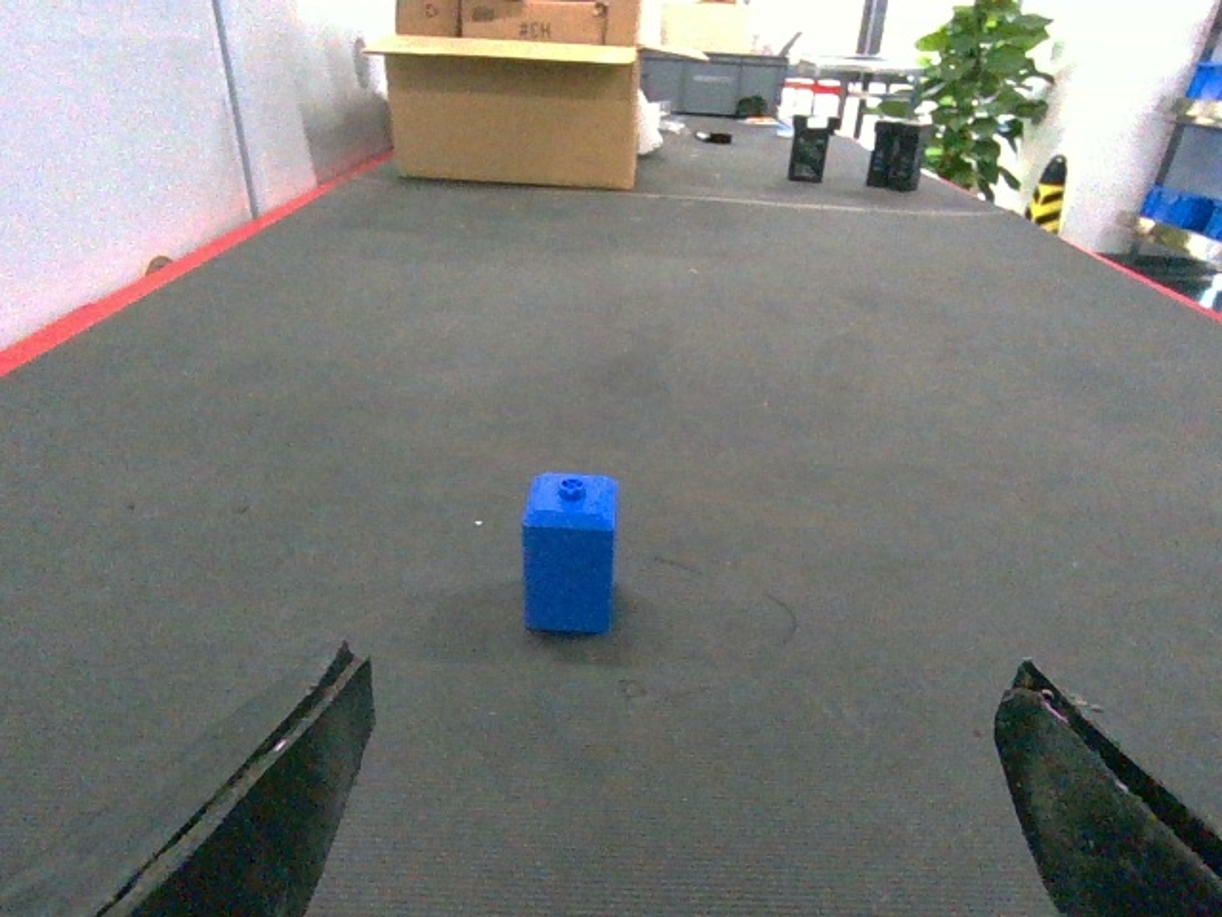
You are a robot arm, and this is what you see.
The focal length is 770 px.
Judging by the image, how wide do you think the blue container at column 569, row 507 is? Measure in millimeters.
About 43 millimeters across.
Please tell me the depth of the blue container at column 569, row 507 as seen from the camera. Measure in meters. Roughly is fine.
It's 0.37 meters away.
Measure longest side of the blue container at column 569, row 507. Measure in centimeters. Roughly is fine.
About 8 centimeters, I think.
